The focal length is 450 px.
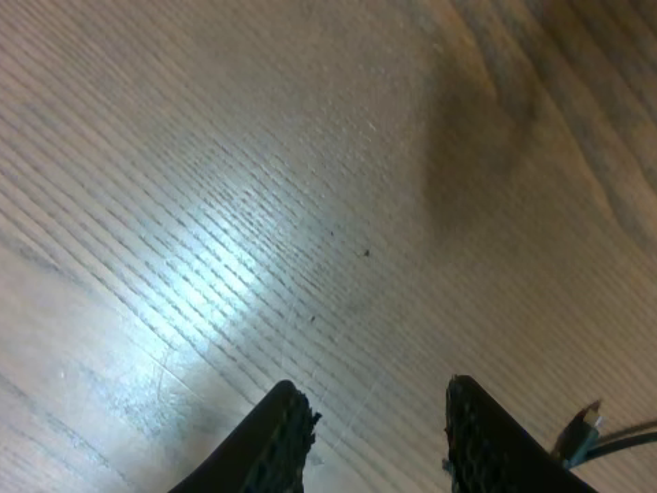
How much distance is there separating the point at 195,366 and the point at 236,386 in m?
0.022

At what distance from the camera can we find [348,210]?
0.633 feet

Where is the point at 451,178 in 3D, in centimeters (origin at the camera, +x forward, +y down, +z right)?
(18.6, -2.9, 5.2)

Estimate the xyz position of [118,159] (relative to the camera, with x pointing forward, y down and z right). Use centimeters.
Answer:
(19.6, -3.7, -8.8)

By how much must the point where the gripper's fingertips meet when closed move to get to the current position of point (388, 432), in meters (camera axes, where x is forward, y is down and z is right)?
(0.123, 0.058, 0.021)

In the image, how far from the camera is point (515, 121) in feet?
0.584

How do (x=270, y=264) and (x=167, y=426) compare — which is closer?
(x=270, y=264)

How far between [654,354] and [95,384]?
26.9 cm

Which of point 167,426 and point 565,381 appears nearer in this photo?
point 565,381

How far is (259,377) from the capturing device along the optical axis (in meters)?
0.216

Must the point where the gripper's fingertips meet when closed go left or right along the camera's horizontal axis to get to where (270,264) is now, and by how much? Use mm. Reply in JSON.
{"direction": "left", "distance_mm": 34}

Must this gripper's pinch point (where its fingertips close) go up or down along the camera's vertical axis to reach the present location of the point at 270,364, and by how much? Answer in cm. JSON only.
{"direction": "down", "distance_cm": 2.2}

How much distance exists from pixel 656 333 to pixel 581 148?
9.7 centimetres

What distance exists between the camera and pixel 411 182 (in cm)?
18.8

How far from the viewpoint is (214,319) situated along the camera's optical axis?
8.28 inches

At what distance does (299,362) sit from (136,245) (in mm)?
90

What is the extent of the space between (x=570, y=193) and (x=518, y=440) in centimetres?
15.0

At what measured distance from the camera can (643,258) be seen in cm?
18.7

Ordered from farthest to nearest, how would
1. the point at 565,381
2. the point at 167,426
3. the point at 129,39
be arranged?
the point at 167,426 → the point at 565,381 → the point at 129,39

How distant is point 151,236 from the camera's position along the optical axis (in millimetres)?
203

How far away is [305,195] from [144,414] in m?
0.136

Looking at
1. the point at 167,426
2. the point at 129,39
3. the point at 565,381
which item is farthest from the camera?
the point at 167,426

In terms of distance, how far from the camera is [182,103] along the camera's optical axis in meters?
0.188

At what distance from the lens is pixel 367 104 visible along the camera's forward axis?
0.596ft

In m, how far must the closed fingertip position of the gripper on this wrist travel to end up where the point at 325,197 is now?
0.112

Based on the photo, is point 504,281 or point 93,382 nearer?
point 504,281

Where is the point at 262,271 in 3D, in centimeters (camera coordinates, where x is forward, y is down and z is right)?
(20.3, 1.1, -2.9)
